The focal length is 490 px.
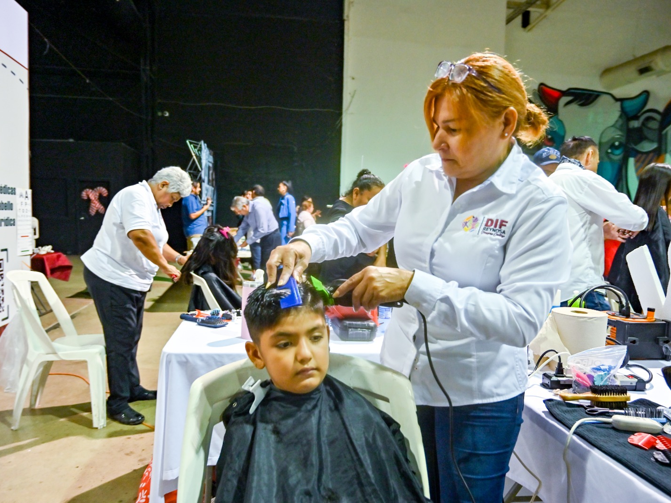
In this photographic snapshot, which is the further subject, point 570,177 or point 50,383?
point 50,383

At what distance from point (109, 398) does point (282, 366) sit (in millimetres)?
2236

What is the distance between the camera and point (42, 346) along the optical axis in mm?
2783

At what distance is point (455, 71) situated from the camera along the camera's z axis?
3.30ft

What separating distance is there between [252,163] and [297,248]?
8.45m

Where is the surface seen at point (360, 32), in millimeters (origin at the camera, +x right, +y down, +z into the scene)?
(418, -3681, 8270)

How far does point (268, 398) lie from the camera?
4.06ft

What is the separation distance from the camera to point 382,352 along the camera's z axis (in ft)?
4.29

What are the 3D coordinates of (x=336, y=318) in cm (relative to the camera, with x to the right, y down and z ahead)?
(0, 29, 212)

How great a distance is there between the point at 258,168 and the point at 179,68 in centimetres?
229

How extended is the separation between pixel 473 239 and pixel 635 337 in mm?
1235

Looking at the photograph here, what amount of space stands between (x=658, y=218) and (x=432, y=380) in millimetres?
2698

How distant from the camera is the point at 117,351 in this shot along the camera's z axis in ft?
9.42

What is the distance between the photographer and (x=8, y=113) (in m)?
3.61

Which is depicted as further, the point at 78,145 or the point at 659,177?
the point at 78,145

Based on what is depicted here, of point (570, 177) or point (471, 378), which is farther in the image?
point (570, 177)

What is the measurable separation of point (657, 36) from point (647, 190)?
25.0 feet

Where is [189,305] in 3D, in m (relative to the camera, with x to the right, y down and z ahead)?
(-0.96, 0.36, 3.20)

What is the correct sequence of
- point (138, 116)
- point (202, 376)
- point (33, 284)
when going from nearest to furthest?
1. point (202, 376)
2. point (33, 284)
3. point (138, 116)

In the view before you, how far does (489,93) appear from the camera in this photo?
0.97 metres

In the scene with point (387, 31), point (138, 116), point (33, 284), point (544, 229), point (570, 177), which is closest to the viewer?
point (544, 229)

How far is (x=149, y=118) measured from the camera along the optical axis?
9.18 m

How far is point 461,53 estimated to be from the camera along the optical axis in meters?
8.44
